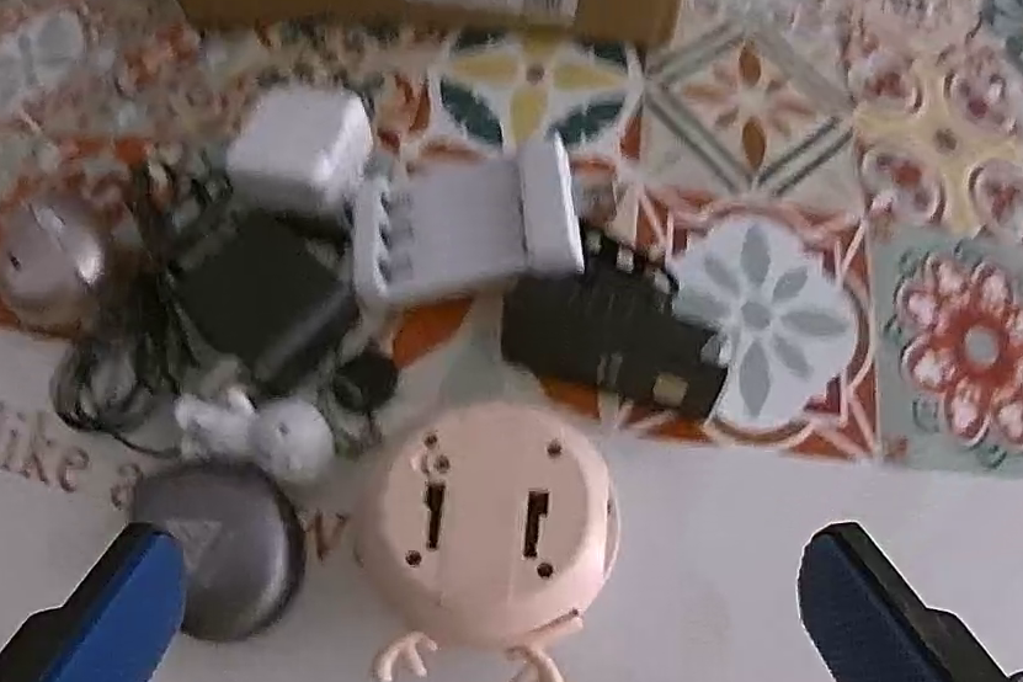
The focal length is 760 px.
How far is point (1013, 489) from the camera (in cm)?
21.5
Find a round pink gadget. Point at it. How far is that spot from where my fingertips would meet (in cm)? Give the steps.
Where the fingertips would meet: pixel (495, 524), depth ≈ 12.9 cm
Round pink gadget: pixel (489, 531), depth ≈ 18.9 cm
Forward = object depth - fingertip depth = 18.9 - 12.9 = 6.0 cm
Right of the fingertips ≈ -0.1 cm
Down from the fingertips ≈ 1.9 cm
Distance = √(forward² + right² + down²) = √(6.0² + (-0.1)² + 1.9²) = 6.3 cm
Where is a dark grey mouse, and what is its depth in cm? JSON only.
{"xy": [235, 531], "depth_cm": 20.1}
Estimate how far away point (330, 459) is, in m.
0.224
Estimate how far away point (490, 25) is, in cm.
31.1
